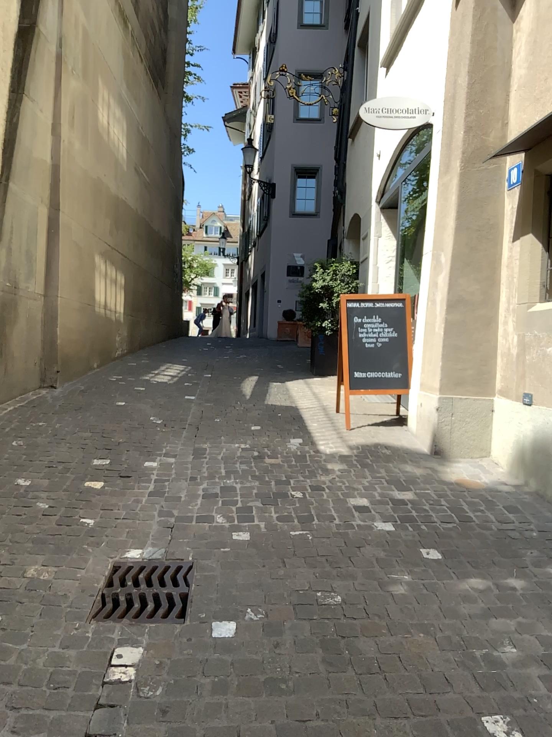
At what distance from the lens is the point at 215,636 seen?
7.48 ft

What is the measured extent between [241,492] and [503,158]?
2.95 meters

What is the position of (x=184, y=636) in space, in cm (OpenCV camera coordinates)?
(-34, 100, 227)

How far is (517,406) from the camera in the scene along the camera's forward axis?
4320 millimetres

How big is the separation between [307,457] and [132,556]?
188 centimetres

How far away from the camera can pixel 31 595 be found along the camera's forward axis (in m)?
2.48

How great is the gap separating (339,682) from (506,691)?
0.54 m

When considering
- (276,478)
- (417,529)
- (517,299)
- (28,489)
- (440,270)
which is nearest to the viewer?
(417,529)

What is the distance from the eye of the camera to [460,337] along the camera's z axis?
4.55 meters

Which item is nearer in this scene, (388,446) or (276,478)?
(276,478)

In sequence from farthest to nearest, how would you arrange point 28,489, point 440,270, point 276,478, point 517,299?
1. point 440,270
2. point 517,299
3. point 276,478
4. point 28,489

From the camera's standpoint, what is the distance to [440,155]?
487cm

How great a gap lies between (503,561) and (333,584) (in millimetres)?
862

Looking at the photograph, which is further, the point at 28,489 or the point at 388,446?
the point at 388,446

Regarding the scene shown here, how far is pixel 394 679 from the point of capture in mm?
2051

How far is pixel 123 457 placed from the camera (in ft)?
14.0

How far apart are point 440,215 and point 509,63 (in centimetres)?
114

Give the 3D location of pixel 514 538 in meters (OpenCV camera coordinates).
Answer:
(1.22, 0.89, 3.17)

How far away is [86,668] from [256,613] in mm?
668

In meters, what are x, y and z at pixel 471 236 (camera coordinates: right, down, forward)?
(1.42, -0.95, 4.50)

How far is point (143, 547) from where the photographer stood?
2.97 meters

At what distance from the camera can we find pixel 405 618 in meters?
2.41

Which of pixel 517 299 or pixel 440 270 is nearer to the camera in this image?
pixel 517 299
